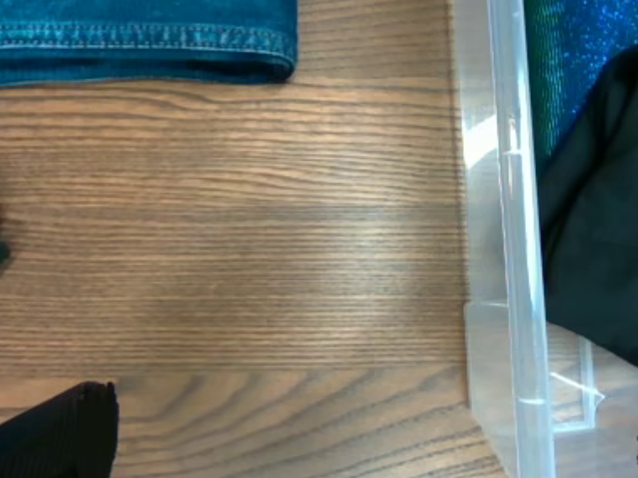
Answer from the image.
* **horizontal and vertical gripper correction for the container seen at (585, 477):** 119 millimetres right, 196 millimetres down
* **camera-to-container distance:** 310 millimetres
